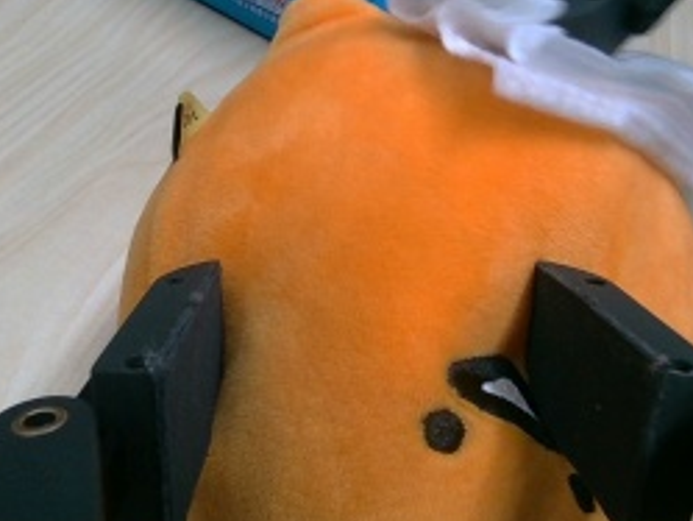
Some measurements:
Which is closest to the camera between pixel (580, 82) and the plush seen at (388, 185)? plush seen at (388, 185)
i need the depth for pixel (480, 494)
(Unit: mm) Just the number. 87
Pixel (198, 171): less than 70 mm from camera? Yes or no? No
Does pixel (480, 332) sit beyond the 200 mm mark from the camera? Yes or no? No
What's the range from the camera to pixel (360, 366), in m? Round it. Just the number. 0.09
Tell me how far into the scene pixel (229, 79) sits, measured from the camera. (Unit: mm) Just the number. 265
